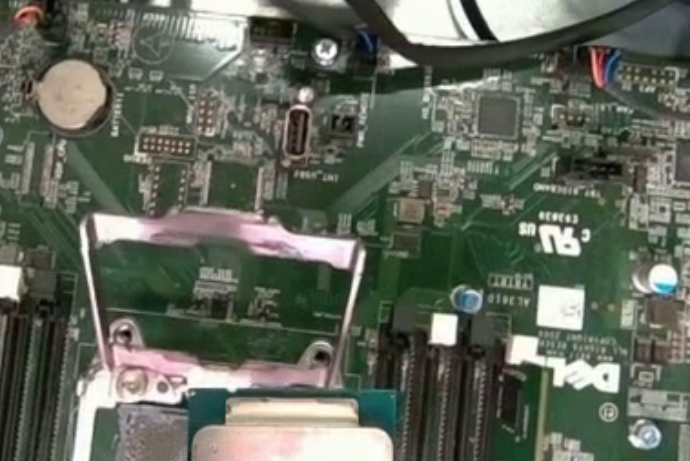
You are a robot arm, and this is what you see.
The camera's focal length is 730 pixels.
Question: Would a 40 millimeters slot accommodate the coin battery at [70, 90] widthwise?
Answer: Yep.

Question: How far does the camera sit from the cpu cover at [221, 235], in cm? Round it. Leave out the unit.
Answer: 21

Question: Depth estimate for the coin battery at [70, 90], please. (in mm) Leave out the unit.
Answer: 205

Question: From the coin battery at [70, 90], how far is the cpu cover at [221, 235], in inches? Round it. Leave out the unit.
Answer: 2

